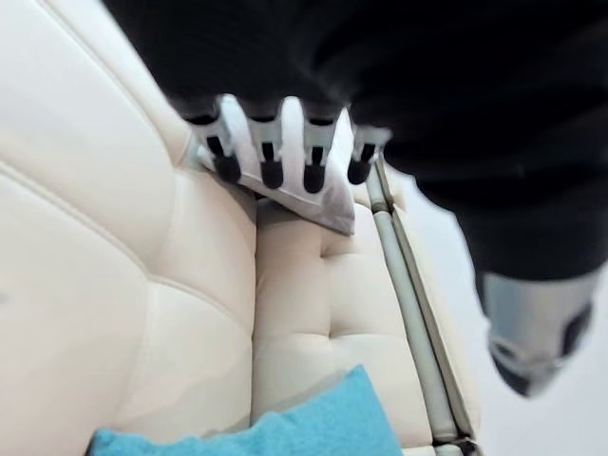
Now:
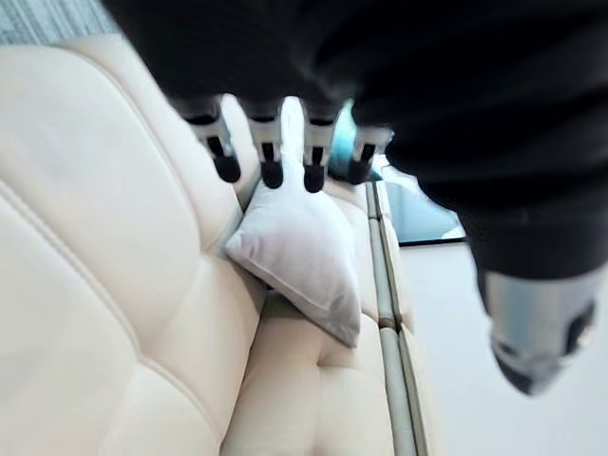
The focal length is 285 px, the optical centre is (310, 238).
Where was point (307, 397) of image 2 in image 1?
[317, 284]
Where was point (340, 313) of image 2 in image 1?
[333, 205]
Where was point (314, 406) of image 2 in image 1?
[326, 289]
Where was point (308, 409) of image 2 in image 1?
[320, 293]
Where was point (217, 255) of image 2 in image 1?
[192, 167]
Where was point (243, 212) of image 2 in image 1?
hidden
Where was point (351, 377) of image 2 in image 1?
[353, 261]
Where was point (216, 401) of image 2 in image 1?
[236, 303]
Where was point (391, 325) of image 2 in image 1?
[384, 208]
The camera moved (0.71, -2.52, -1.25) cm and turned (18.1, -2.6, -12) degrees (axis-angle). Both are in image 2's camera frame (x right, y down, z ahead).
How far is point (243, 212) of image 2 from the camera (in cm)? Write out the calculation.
In image 1: hidden, so can't triangulate
Estimated depth ~ 57.7 cm
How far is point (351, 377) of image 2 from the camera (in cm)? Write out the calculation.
In image 1: (353, 261)
Lens distortion: small
With the camera's turn undone = (353, 261) rotated by (-18.1, 2.6, 12) degrees = (354, 368)
Disparity in y = 368 - 377 = -9 px, too small to triangulate
Estimated depth ~ 62.1 cm
